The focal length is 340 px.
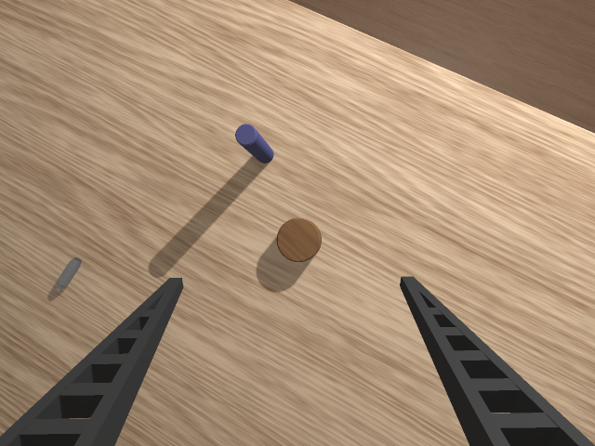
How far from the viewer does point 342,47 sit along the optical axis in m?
0.368

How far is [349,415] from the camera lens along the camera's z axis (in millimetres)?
355

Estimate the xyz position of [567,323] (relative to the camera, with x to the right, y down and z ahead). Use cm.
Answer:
(26.4, 9.9, 33.1)

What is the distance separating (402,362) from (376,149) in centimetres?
22.5

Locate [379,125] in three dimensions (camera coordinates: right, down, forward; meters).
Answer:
(0.088, -0.104, 0.360)

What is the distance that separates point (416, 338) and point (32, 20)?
58.8 centimetres

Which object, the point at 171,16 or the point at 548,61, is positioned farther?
the point at 548,61

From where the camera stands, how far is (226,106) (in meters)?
0.383

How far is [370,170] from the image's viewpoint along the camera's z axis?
0.360 m

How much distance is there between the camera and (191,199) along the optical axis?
0.385 m

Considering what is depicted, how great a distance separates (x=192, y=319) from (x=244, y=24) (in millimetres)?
338

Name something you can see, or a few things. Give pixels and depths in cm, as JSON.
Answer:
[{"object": "cylinder", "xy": [254, 143], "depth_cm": 30.2}, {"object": "plug", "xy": [68, 273], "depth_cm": 38.9}]

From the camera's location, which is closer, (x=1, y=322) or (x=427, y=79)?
(x=427, y=79)

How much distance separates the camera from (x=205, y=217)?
382 mm

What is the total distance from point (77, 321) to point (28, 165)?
20.0 cm

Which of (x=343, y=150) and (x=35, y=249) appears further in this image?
(x=35, y=249)

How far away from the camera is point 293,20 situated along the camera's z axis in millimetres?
377

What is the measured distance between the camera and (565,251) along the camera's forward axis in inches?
13.12
